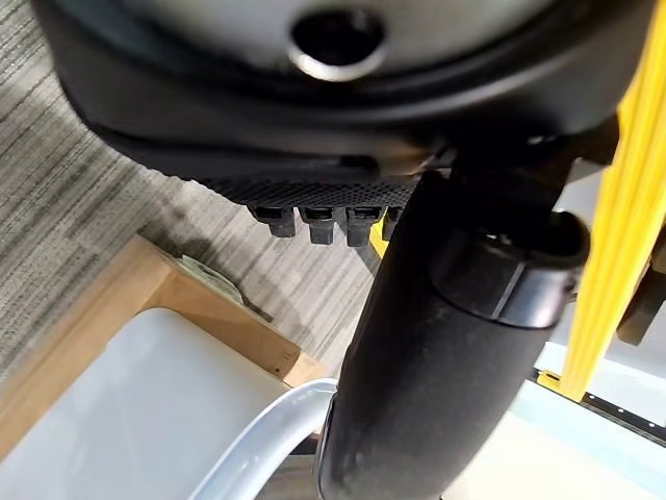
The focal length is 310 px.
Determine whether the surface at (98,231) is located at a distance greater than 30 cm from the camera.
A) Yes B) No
A)
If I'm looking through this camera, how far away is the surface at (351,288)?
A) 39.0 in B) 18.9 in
A)
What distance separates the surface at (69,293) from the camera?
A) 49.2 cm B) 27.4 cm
A)
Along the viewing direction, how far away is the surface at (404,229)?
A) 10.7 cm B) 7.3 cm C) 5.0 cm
B)
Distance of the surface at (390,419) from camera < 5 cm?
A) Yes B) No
B)
